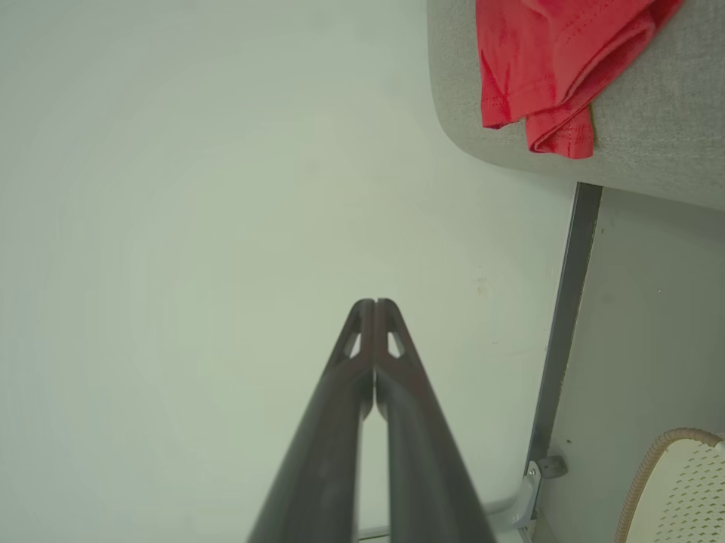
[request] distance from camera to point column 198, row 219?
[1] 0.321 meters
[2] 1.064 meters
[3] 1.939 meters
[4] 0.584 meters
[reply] [4] 0.584 meters
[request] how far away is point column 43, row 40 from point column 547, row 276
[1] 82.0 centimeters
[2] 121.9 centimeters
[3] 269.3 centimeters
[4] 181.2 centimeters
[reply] [1] 82.0 centimeters
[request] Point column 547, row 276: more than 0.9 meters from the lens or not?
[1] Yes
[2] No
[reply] [2] No
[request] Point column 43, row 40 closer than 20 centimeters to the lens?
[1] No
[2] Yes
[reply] [1] No
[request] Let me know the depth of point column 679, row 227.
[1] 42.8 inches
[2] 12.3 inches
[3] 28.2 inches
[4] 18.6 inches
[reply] [4] 18.6 inches
